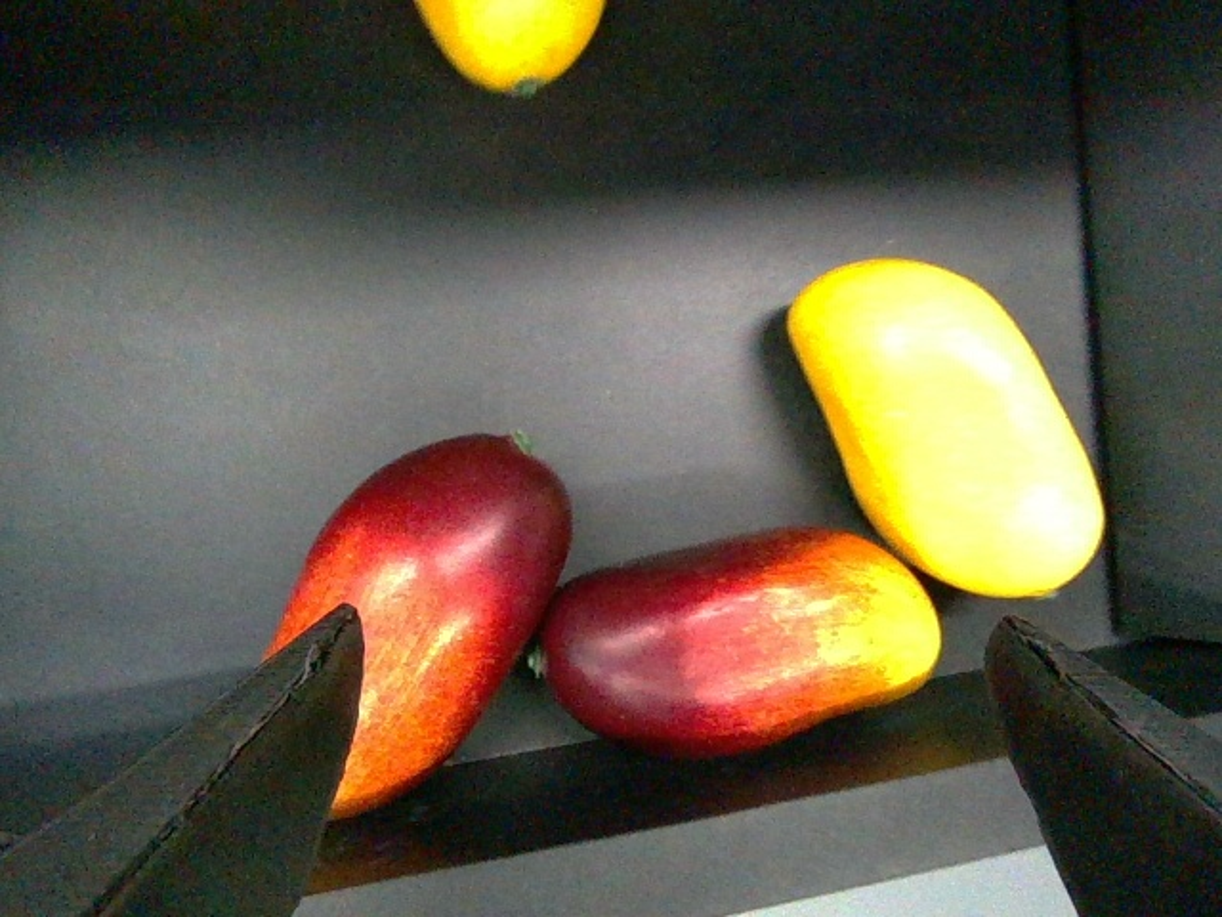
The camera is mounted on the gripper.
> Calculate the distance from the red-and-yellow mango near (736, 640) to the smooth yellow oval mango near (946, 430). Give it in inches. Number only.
3.4
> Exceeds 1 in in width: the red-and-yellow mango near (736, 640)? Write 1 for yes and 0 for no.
1
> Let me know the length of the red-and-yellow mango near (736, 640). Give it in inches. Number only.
4.4
